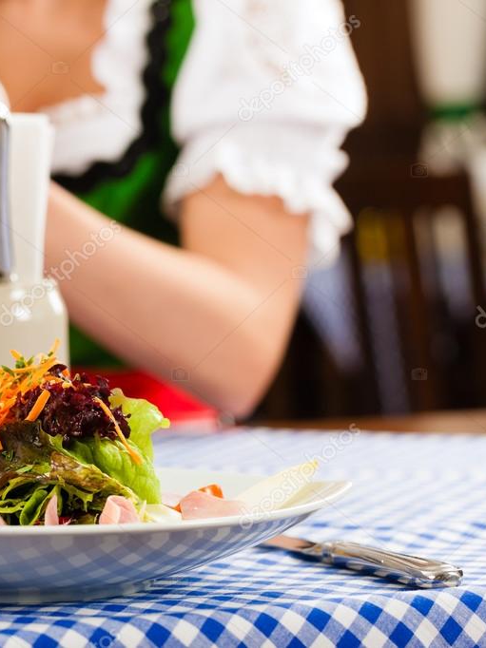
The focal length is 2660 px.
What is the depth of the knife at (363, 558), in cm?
116.1
